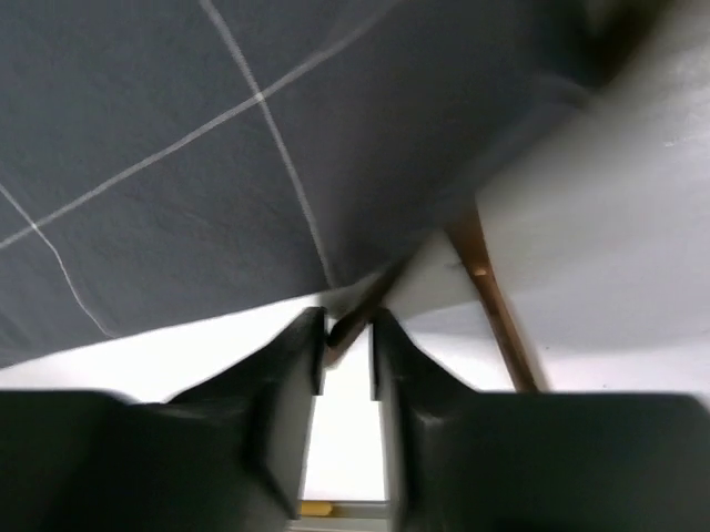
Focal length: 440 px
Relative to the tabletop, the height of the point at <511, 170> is 0.0 centimetres.
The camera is 9.6 centimetres above the tabletop.
